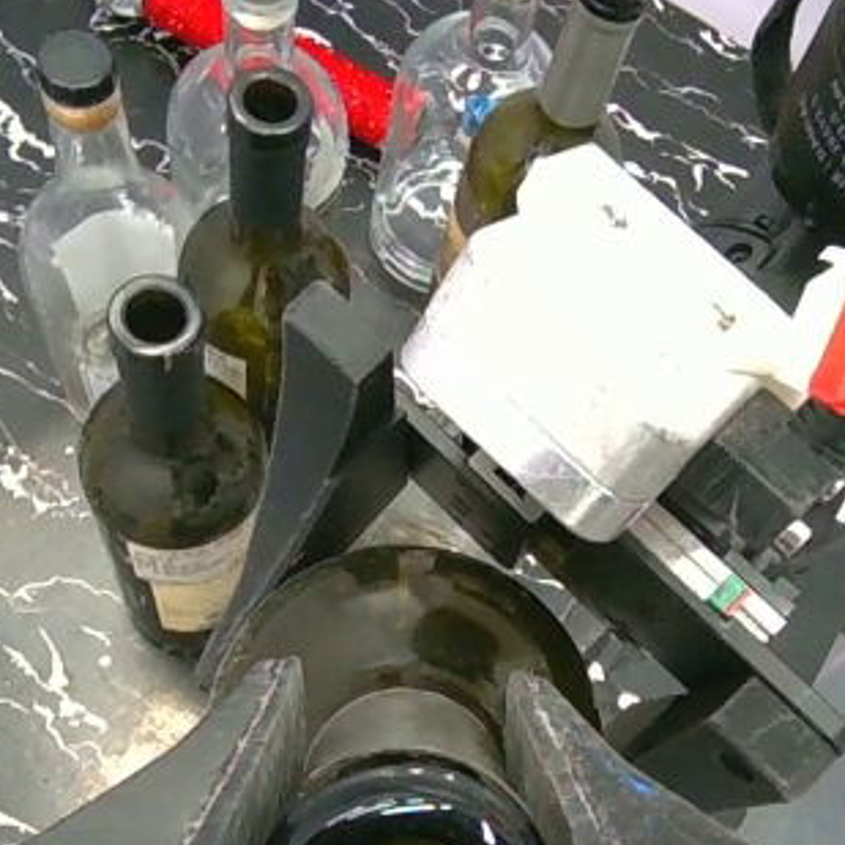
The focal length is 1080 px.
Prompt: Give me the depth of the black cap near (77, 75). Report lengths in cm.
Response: 39.3 cm

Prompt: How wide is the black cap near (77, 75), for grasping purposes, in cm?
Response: 2.7 cm

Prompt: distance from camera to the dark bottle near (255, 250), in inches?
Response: 16.5 in

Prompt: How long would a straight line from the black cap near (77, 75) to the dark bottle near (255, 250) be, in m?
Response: 0.089 m

